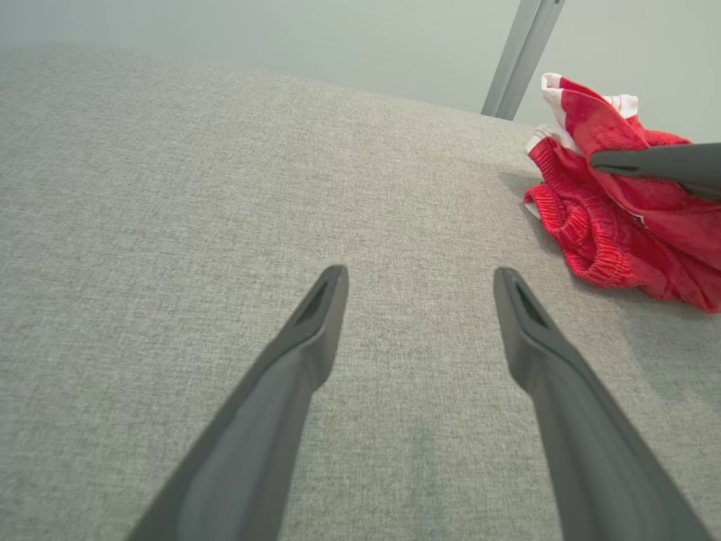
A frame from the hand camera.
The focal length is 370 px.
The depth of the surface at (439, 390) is 15.9 cm.
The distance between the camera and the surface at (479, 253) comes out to 21.6 cm.
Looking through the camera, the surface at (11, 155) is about 22.4 cm away.
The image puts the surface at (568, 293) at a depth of 20.3 cm.
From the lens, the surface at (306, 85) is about 36.9 cm away.
